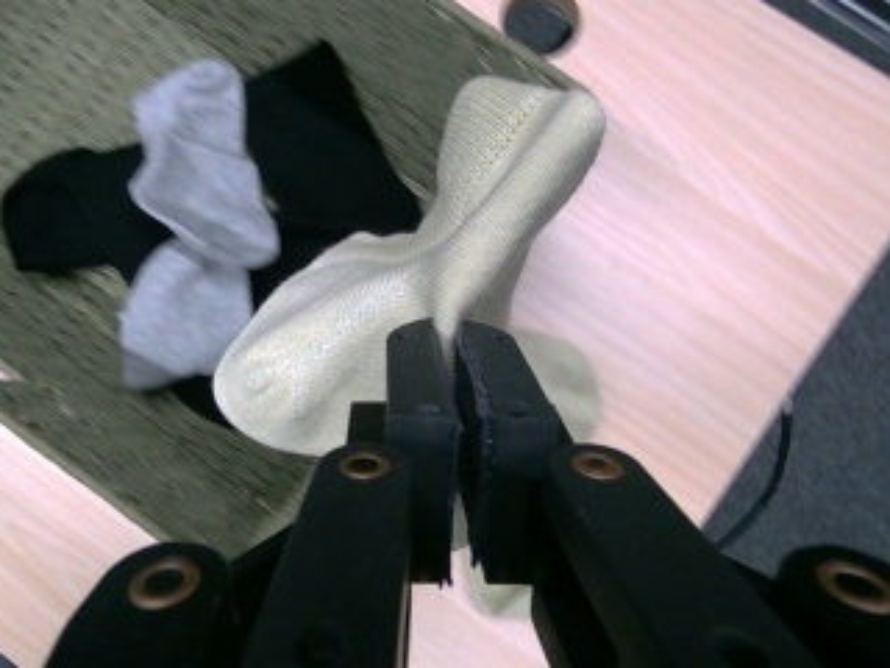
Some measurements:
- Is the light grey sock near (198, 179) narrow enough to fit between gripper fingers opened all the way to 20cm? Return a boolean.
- true
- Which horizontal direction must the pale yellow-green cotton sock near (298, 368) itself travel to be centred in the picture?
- right
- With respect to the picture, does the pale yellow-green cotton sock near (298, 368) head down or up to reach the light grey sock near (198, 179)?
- up
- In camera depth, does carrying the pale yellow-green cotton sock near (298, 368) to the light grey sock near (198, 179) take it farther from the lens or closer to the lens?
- farther
